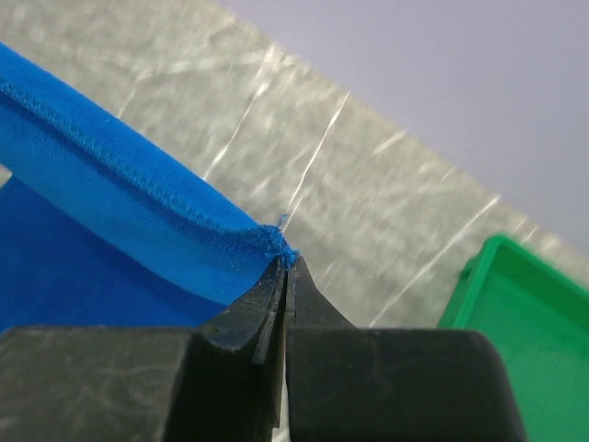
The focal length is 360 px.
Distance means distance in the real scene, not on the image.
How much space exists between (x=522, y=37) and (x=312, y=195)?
0.25 metres

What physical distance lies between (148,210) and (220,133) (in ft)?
0.91

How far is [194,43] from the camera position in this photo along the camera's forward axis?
0.47 meters

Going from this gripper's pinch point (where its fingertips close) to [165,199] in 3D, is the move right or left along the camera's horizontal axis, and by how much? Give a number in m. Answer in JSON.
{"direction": "left", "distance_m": 0.058}

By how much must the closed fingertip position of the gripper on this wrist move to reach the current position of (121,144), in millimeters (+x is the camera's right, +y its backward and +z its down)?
(-79, -20, -54)

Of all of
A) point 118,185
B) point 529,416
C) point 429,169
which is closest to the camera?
point 118,185

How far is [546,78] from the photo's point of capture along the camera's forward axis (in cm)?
33.0

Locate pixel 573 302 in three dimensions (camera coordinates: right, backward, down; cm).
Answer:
(30.3, -39.8, 9.2)

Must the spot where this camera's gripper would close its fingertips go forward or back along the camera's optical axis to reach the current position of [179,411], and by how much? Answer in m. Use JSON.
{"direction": "back", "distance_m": 0.117}

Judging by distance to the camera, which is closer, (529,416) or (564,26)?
(564,26)

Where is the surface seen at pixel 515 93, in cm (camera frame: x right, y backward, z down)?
(21.4, -35.8, -12.6)

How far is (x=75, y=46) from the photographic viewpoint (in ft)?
1.44

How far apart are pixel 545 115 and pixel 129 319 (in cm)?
44.9

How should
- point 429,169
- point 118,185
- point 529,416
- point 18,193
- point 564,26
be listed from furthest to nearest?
1. point 429,169
2. point 529,416
3. point 18,193
4. point 564,26
5. point 118,185

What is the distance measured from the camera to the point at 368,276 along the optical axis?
40.6cm

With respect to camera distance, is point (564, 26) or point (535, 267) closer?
point (564, 26)

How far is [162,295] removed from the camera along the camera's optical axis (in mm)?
342

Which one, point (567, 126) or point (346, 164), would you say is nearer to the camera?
point (567, 126)

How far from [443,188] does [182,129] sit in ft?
1.09

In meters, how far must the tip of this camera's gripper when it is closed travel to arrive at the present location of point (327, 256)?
0.26

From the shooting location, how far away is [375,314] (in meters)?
0.39

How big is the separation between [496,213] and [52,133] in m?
0.48

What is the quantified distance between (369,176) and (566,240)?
0.28 m

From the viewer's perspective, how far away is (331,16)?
1.353 feet

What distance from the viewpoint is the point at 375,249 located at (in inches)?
16.49

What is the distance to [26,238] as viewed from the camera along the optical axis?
1.104 ft

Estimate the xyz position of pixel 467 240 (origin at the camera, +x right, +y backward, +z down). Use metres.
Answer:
(0.205, -0.445, 0.026)
